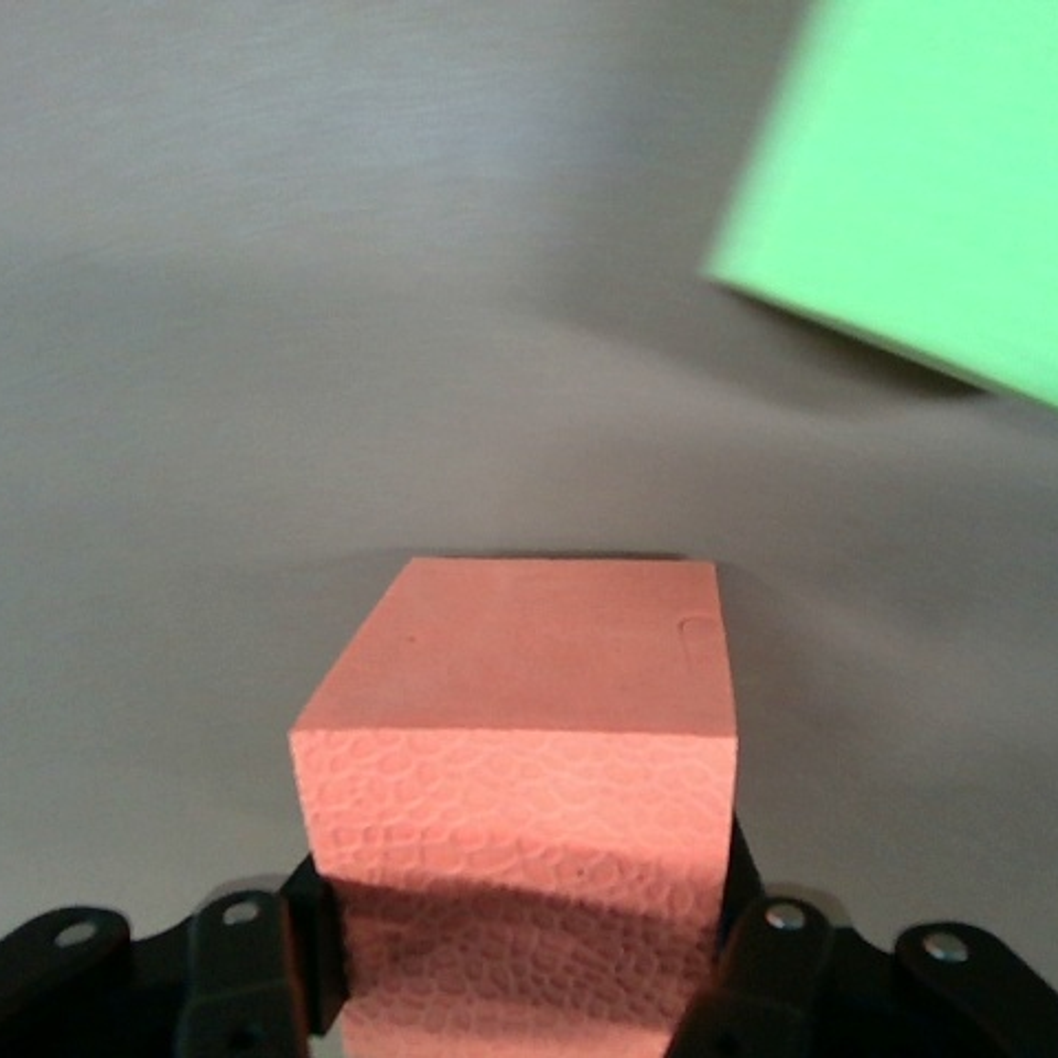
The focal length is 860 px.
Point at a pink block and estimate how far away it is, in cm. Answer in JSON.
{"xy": [512, 748], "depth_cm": 11.0}
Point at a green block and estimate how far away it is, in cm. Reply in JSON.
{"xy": [1032, 197], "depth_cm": 9.6}
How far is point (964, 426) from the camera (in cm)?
16.2
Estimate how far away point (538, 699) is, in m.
0.117
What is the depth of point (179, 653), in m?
0.191
